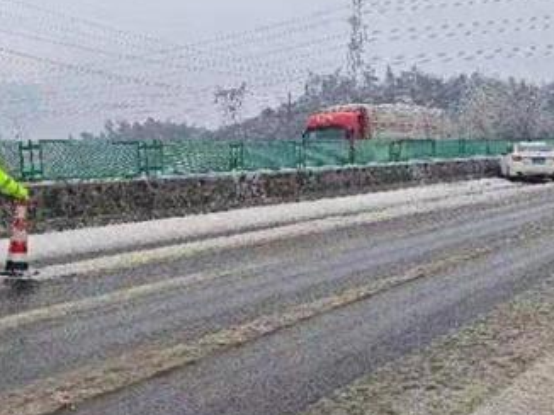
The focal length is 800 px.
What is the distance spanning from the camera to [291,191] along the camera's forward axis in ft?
83.2

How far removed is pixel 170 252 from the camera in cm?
1251

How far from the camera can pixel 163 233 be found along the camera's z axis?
51.4ft

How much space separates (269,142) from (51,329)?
19229 mm

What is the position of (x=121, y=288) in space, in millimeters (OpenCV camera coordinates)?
(-1806, 938, 9144)

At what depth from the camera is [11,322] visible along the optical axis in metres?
7.24

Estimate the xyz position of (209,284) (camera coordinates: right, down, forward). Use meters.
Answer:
(-0.80, 0.92, 9.41)

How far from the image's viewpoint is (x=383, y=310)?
7.94m

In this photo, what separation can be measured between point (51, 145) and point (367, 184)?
50.9ft

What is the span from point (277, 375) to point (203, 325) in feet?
5.47

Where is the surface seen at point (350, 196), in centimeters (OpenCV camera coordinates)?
(252, -37, 2786)

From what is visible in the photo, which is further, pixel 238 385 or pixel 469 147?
pixel 469 147

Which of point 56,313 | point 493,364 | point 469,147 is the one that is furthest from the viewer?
point 469,147

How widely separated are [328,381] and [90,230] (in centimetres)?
1176

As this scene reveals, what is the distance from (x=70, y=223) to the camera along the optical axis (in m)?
16.8

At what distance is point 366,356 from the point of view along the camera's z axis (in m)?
6.18

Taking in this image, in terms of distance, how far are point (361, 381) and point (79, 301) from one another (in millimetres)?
3883

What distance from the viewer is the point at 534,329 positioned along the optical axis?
6999 mm

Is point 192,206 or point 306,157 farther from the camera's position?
point 306,157

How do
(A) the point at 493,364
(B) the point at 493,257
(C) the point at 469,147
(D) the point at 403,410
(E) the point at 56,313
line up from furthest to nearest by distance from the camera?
(C) the point at 469,147
(B) the point at 493,257
(E) the point at 56,313
(A) the point at 493,364
(D) the point at 403,410

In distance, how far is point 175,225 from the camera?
57.3 feet

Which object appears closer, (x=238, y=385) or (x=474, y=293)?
(x=238, y=385)

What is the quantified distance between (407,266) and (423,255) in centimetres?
113
